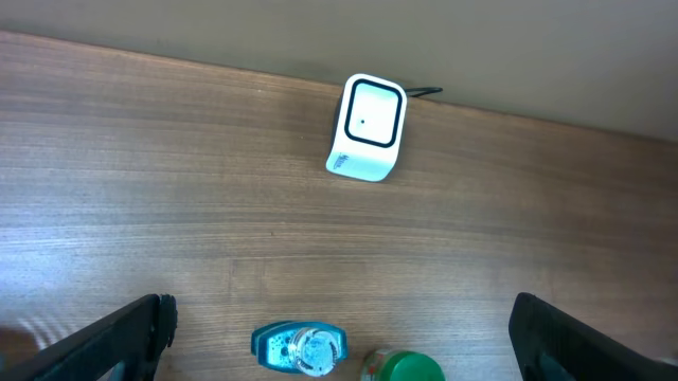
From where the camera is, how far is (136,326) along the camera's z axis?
8.2 cm

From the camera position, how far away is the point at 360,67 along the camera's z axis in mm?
539

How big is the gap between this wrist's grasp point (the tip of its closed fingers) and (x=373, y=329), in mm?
368

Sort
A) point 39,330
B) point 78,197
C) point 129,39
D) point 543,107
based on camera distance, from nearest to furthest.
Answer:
point 39,330, point 78,197, point 129,39, point 543,107

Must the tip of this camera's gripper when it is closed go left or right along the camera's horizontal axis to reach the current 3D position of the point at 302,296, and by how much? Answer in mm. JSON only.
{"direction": "left", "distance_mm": 44}

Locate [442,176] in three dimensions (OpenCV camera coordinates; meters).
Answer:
(0.165, -0.025, 0.552)

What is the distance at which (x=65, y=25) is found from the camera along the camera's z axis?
444 mm

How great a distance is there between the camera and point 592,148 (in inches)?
26.99

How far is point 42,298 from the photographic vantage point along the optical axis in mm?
349

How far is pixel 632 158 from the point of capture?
0.711 metres

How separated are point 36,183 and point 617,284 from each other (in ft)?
2.800

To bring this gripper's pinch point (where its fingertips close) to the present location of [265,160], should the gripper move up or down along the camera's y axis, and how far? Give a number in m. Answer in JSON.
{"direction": "up", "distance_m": 0.077}

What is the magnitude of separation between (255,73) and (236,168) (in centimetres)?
16.2

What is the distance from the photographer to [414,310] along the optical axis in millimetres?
457

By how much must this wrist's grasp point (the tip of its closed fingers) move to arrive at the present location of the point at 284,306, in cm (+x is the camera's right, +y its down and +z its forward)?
(-6.5, 10.5, 31.8)

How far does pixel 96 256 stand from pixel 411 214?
400 millimetres

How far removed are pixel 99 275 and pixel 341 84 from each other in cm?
42.4

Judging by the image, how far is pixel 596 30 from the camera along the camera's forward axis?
481 millimetres

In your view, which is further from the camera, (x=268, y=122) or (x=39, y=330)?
(x=268, y=122)

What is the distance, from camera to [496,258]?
0.524 m

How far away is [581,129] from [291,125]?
597mm

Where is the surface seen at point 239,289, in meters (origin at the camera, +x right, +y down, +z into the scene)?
(-0.118, 0.116, 0.406)

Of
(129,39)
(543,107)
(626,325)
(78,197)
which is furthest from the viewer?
(543,107)

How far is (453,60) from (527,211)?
0.912ft

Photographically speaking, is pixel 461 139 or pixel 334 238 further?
pixel 461 139

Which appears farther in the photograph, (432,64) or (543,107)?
(543,107)

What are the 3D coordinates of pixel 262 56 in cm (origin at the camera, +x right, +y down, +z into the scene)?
(-11.5, -20.2, 51.2)
